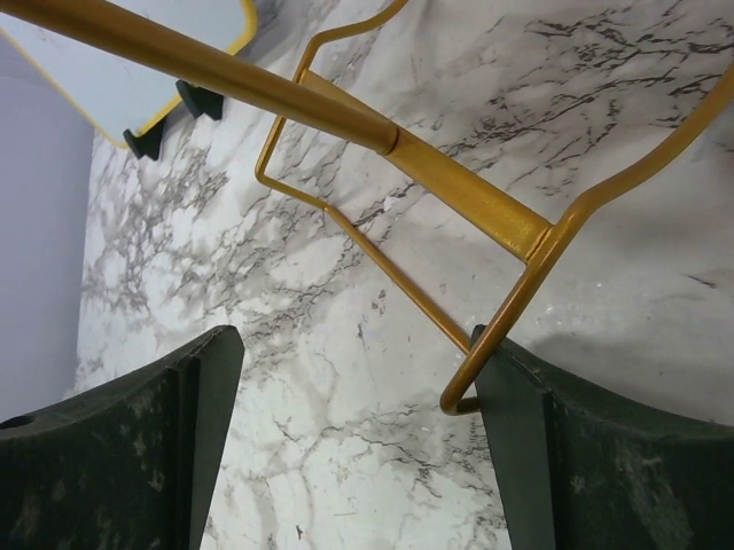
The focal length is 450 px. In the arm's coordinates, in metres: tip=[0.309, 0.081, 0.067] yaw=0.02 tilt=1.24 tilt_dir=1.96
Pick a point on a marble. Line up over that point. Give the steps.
Marble: pixel (546, 96)
Going straight down, the gripper lands at: (454, 342)
Error right in the image ≈ 0.050 m
Error up in the image ≈ 0.086 m
Image right, in the arm's axes = (cos(yaw), sin(yaw)) = (cos(0.02), sin(0.02)) = (1.000, 0.020)
Image up, in the arm's axes = (-sin(yaw), cos(yaw)) = (-0.020, 1.000)
Move = error right · image right + error up · image up = 0.050 · (1.000, 0.020) + 0.086 · (-0.020, 1.000) = (0.048, 0.087) m
New position = tip + move = (0.309, 0.081) + (0.048, 0.087) = (0.357, 0.168) m
Distance to move = √(0.048² + 0.087²) = 0.099 m
Lined up before moving (within 0.02 m)? 0.099 ≥ 0.02, so no
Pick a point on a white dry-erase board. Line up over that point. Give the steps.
White dry-erase board: pixel (120, 94)
Going straight down, the gripper lands at: (454, 342)
Error right in the image ≈ -0.334 m
Error up in the image ≈ 0.258 m
Image right, in the arm's axes = (cos(yaw), sin(yaw)) = (cos(0.02), sin(0.02)) = (1.000, 0.020)
Image up, in the arm's axes = (-sin(yaw), cos(yaw)) = (-0.020, 1.000)
Move = error right · image right + error up · image up = -0.334 · (1.000, 0.020) + 0.258 · (-0.020, 1.000) = (-0.339, 0.251) m
New position = tip + move = (0.309, 0.081) + (-0.339, 0.251) = (-0.030, 0.332) m
Distance to move = √((-0.339)² + 0.251²) = 0.422 m
Lined up before moving (within 0.02 m)? 0.422 ≥ 0.02, so no
